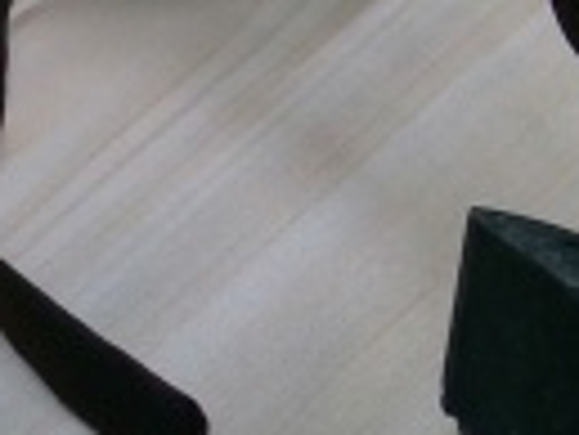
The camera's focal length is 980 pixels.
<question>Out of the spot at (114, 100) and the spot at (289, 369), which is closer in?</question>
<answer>It looks like the spot at (289, 369) is nearer.</answer>
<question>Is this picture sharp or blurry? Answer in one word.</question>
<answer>Blurry</answer>
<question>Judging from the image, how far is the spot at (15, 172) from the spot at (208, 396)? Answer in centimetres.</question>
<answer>Best guess: 5.7 centimetres.</answer>
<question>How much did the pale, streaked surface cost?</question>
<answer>I can't tell its price from a photo.</answer>
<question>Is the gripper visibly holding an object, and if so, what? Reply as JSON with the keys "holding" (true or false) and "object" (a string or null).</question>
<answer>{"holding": false, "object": null}</answer>
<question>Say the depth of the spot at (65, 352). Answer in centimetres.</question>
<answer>That's 15.7 centimetres.</answer>
